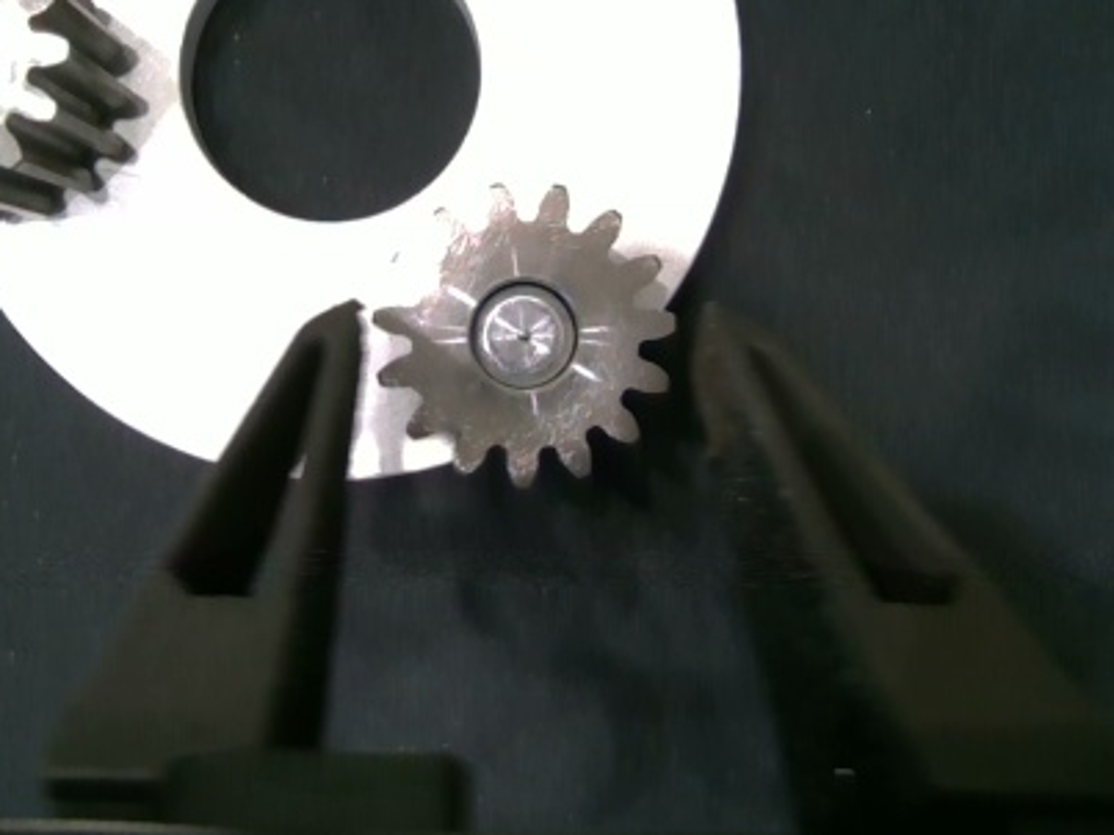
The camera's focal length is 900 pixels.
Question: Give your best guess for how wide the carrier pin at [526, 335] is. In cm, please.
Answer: 1.5 cm

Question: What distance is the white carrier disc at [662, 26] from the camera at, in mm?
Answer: 152 mm

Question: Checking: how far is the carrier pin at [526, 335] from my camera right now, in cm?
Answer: 12.6 cm

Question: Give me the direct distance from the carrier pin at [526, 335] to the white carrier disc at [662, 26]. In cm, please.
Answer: 6.5 cm

